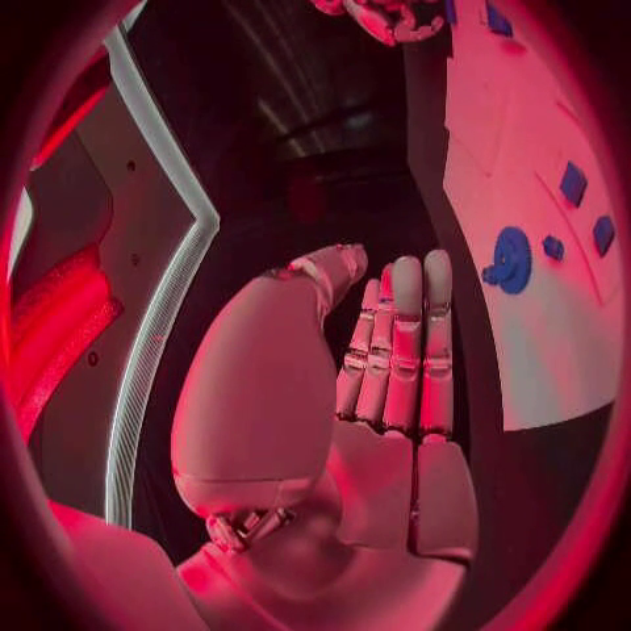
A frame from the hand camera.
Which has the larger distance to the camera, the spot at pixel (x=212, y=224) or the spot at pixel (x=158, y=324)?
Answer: The spot at pixel (x=212, y=224).
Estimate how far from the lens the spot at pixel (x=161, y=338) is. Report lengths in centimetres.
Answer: 94.1 centimeters.
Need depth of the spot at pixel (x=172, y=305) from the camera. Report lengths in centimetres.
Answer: 101.8 centimeters.
